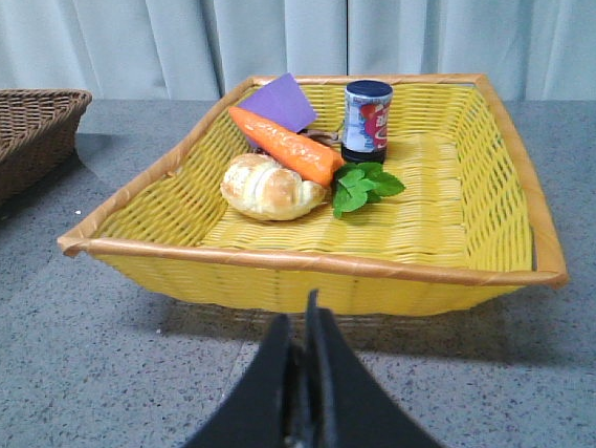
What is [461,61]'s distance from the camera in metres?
0.69

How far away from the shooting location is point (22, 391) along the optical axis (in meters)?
0.32

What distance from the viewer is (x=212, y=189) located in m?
0.48

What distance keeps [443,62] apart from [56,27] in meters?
0.58

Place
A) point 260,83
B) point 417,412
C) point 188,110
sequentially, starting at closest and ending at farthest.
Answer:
point 417,412 < point 260,83 < point 188,110

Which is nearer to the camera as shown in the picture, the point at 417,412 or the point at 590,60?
the point at 417,412

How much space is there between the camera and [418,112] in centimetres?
60.5

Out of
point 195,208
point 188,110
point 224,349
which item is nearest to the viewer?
point 224,349

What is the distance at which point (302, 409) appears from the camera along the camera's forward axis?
99 mm

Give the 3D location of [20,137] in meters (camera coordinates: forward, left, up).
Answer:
(0.511, 0.275, 0.085)

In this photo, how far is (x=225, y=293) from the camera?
32.9 cm

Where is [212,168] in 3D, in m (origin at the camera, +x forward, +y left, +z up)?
(0.495, 0.083, 0.054)

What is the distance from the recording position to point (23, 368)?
338mm

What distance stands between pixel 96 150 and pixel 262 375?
0.62 metres

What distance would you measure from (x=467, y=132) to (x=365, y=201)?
184 mm

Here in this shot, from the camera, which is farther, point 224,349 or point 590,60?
point 590,60

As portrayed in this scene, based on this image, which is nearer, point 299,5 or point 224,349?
point 224,349

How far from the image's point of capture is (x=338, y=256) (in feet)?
0.94

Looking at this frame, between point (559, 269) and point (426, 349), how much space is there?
9.9cm

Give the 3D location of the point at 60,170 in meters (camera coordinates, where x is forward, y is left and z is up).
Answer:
(0.599, 0.276, 0.062)

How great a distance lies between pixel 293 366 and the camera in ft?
0.30

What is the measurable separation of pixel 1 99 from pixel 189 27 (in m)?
0.26

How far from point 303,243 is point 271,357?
13.03 inches
